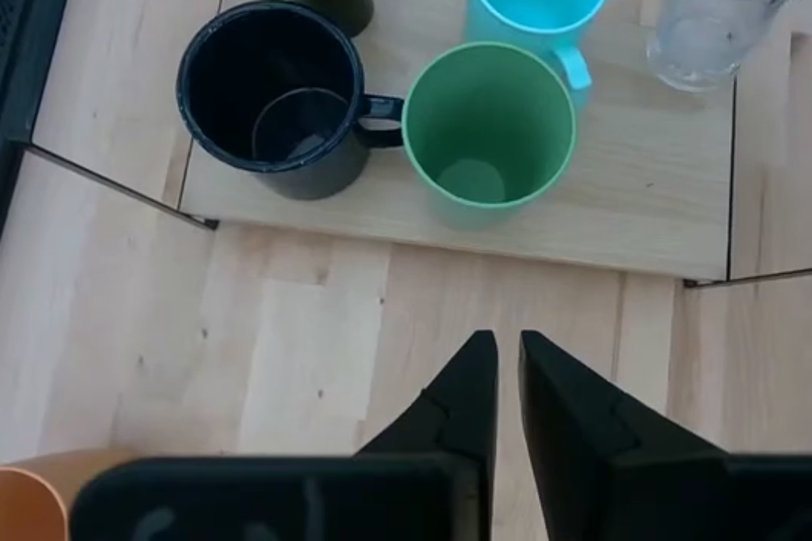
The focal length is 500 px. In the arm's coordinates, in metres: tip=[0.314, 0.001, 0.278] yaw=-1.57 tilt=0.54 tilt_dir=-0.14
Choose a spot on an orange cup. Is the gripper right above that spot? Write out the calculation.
Orange cup: at (25, 495)
Where the gripper would land: (448, 362)
Offset right in the image: about -0.274 m
Offset up in the image: about -0.084 m
Image right, in the arm's axes = (cos(yaw), sin(yaw)) = (cos(-1.57), sin(-1.57)) = (0.001, -1.000)
Image up, in the arm's axes = (-sin(yaw), cos(yaw)) = (1.000, 0.001)
Move = offset right * image right + offset up * image up = -0.274 * (0.001, -1.000) + (-0.084) * (1.000, 0.001) = (-0.084, 0.274) m
Goal = tip + move = (0.314, 0.001) + (-0.084, 0.274) = (0.230, 0.275) m
Distance to move = sqrt((-0.084)^2 + 0.274^2) = 0.287 m
Lined up (within 0.02 m)? 0.287 >= 0.02, so no
